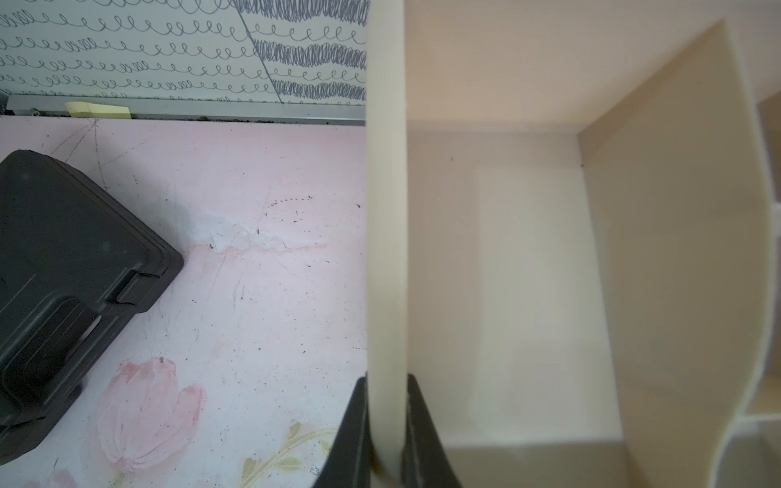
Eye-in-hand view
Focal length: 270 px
<question>Is the black case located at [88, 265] less than 100 millimeters away from the gripper tips or not? Return JSON.</question>
<answer>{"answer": false}</answer>
